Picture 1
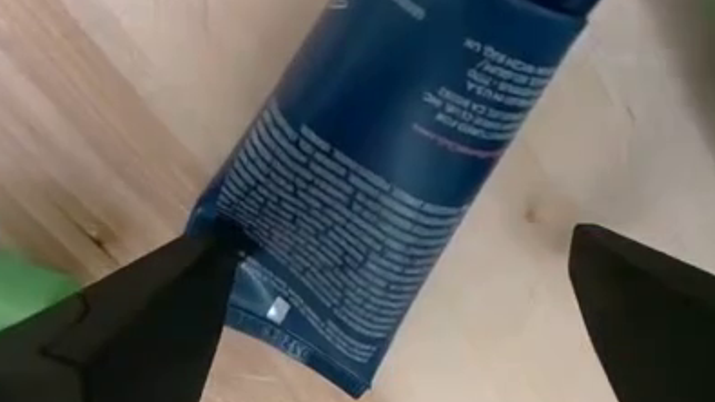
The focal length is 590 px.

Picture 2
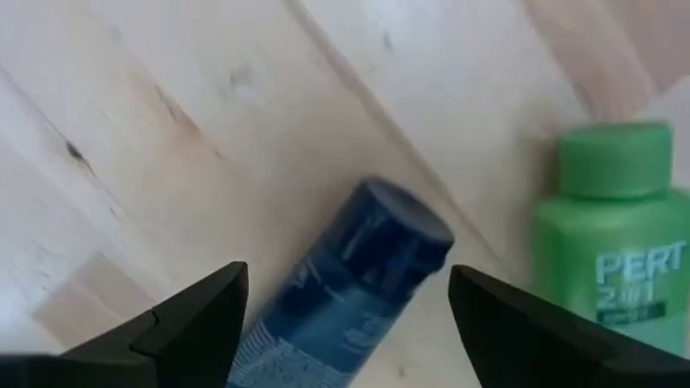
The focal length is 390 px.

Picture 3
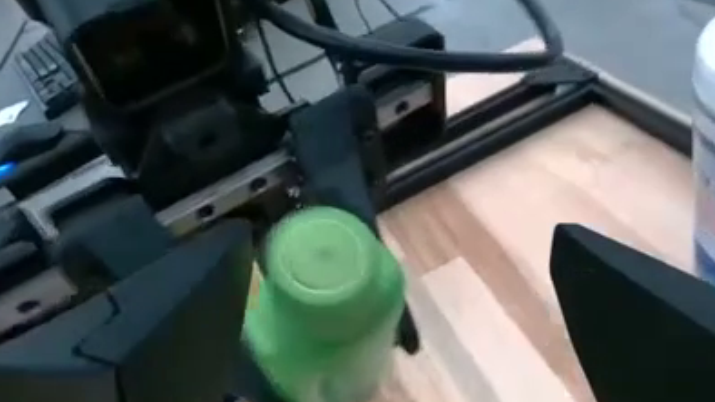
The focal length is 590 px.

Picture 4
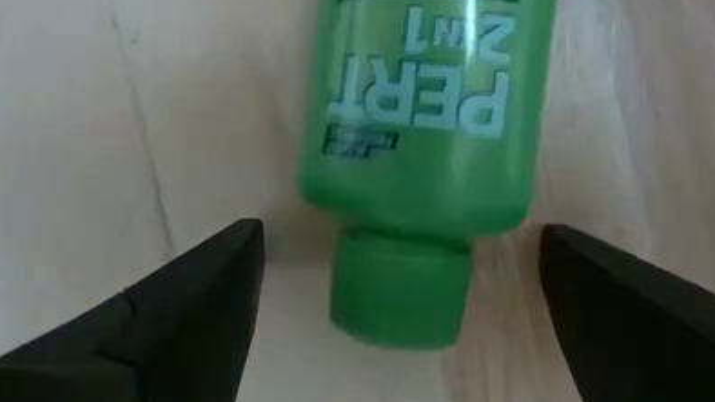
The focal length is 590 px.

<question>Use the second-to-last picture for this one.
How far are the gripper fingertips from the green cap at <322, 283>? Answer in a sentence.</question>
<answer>The distance from the fingertips to the green cap at <322, 283> is 1.8 centimetres.</answer>
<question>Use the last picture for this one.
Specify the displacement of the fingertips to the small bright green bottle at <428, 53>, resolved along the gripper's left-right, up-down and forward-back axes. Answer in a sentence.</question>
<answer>Relative to the jaws and in their own frame, the small bright green bottle at <428, 53> is 0.1 centimetres to the right, 3.9 centimetres up and 1.3 centimetres back.</answer>
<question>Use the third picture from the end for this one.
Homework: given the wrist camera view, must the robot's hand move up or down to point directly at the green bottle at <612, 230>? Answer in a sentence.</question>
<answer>Per the wrist feed, pointing the jaws at the green bottle at <612, 230> needs a move up.</answer>
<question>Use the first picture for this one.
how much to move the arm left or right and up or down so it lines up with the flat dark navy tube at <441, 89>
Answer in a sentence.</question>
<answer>In its own frame, the gripper should go toward the flat dark navy tube at <441, 89> by 0.2 centimetres to the right and 3.5 centimetres up.</answer>
